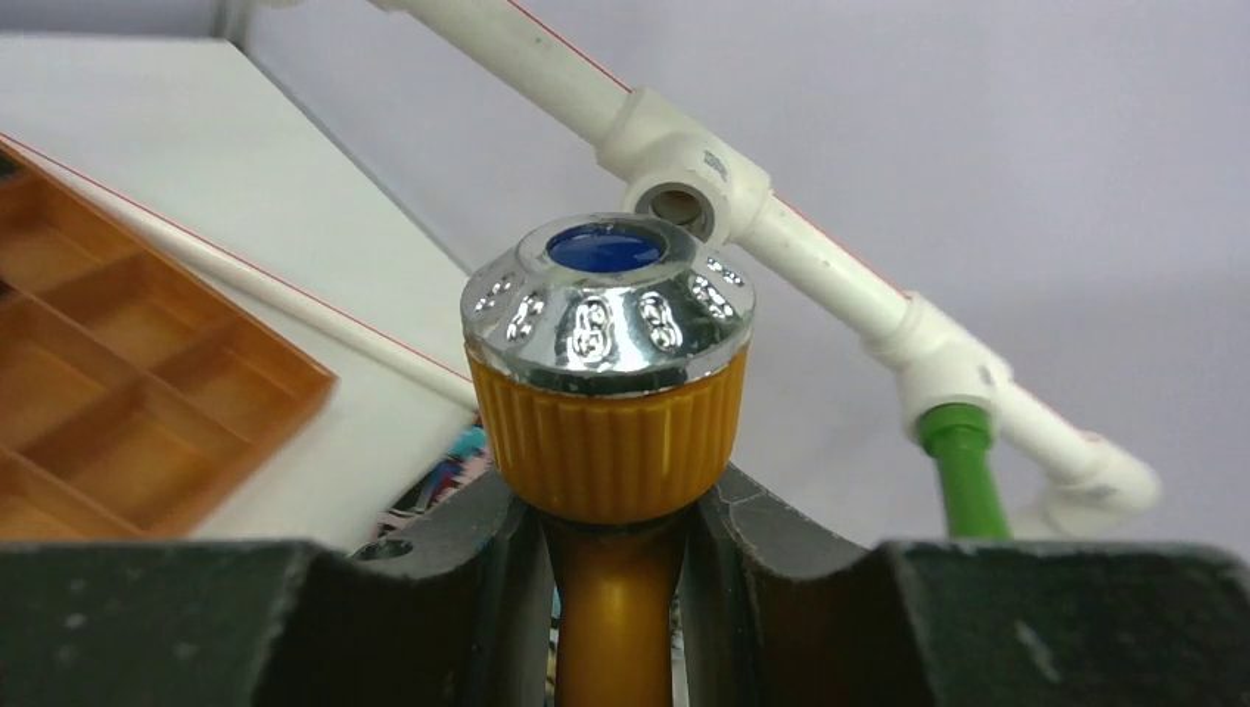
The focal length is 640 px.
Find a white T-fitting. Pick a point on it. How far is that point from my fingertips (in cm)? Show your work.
Where the fingertips would meet: at (615, 427), depth ≈ 15.0 cm
White T-fitting: at (696, 184), depth ≈ 21.5 cm
Forward = object depth − fingertip depth = 21.5 − 15.0 = 6.5 cm
Right of the fingertips ≈ 2.7 cm
Down from the fingertips ≈ -7.4 cm
Total distance = √(forward² + right² + down²) = √(6.5² + 2.7² + (-7.4)²) = 10.2 cm
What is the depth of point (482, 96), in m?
0.670
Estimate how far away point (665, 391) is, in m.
0.080
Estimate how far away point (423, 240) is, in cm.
73.5
